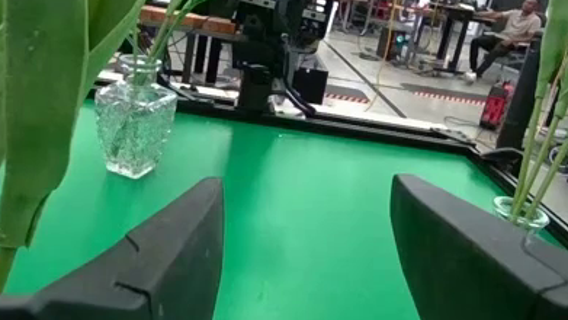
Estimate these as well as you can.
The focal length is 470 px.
**Say which is nearer to the lens: the surface at (217, 121) or the surface at (169, 319).**
the surface at (169, 319)

**Check whether the surface at (23, 153) lies at a greater depth than the surface at (119, 250).**
yep

**Work out how far the surface at (347, 240) is from the camera's viewpoint.**
roughly 0.503 meters

**Distance between the surface at (140, 298) and the surface at (169, 319) please**
roughly 0.012 meters

**Which of the surface at (227, 176) and the surface at (140, 298) is the camera farther from?**
the surface at (227, 176)

**Please determine how far apart the surface at (217, 121) and the surface at (347, 240) are.**
roughly 0.372 meters

